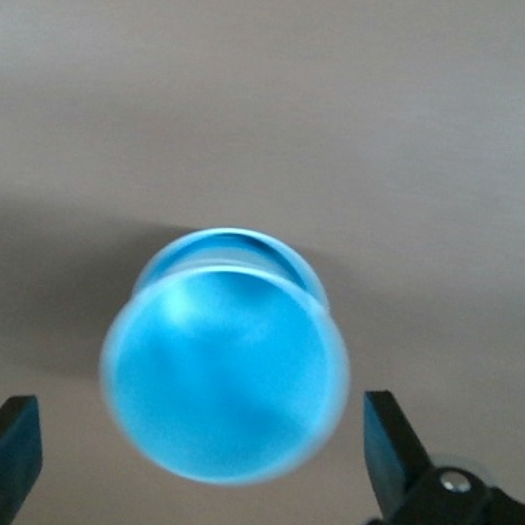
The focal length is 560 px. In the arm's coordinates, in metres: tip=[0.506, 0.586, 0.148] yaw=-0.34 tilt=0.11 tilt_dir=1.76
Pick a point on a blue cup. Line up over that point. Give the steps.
Blue cup: pixel (227, 369)
Spot straight below the gripper: (232, 309)
Gap right in the image ≈ -0.003 m
Gap up in the image ≈ -0.029 m
Image right, in the arm's axes = (cos(yaw), sin(yaw)) = (cos(-0.34), sin(-0.34)) = (0.943, -0.333)
Image up, in the arm's axes = (-sin(yaw), cos(yaw)) = (0.333, 0.943)
Move = gap right * image right + gap up * image up = -0.003 * (0.943, -0.333) + (-0.029) * (0.333, 0.943) = (-0.012, -0.026) m
Goal = tip + move = (0.506, 0.586) + (-0.012, -0.026) = (0.494, 0.560) m
Distance to move = sqrt((-0.012)^2 + (-0.026)^2) = 0.029 m
Lined up before the move (within 0.02 m)? 0.029 >= 0.02, so no
